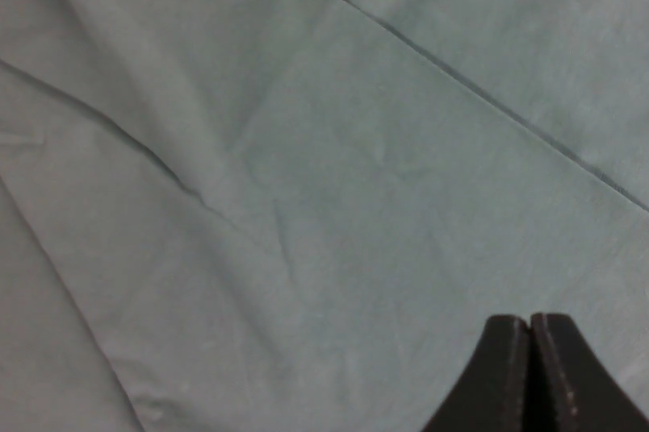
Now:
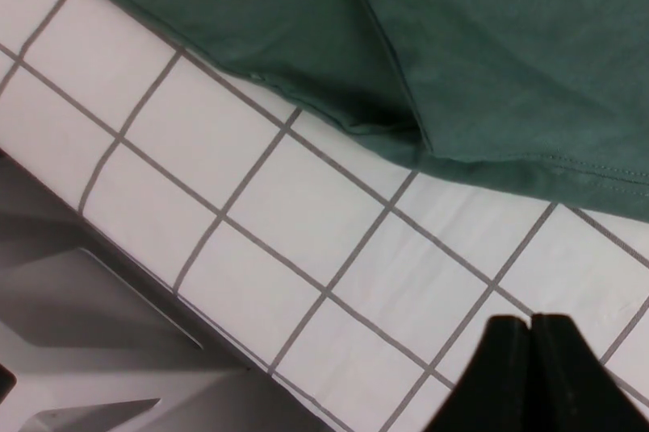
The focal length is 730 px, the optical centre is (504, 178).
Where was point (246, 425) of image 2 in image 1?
out of view
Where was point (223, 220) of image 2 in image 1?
out of view
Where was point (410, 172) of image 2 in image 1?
out of view
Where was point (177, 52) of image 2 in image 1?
out of view
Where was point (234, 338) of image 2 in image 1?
out of view
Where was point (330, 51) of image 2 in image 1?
out of view
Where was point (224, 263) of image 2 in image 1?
out of view
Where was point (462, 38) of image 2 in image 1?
out of view
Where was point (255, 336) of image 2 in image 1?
out of view
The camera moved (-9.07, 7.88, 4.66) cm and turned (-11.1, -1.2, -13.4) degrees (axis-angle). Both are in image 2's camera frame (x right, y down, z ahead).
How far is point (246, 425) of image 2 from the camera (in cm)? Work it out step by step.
Same point in image 1: out of view, so can't triangulate
Depth: about 49.2 cm
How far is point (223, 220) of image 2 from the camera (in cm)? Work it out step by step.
Same point in image 1: out of view, so can't triangulate
Depth: about 27.5 cm
